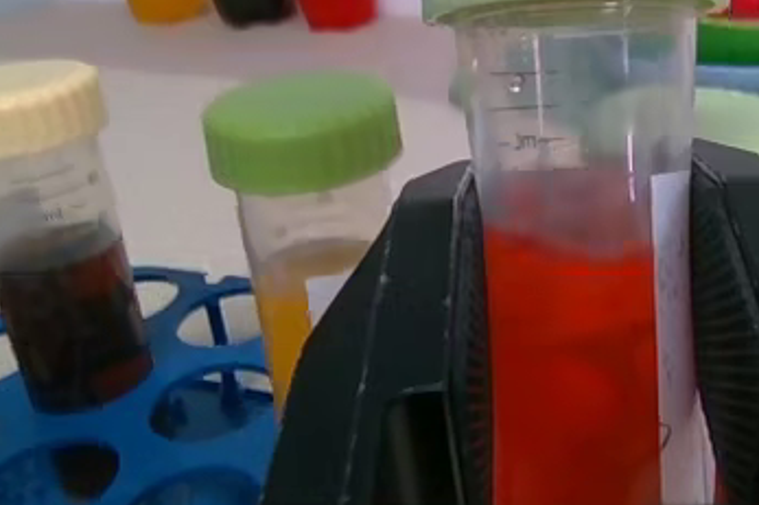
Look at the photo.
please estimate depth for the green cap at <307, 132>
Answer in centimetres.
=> It's about 14.7 centimetres away.
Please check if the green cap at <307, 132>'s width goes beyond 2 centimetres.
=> Yes
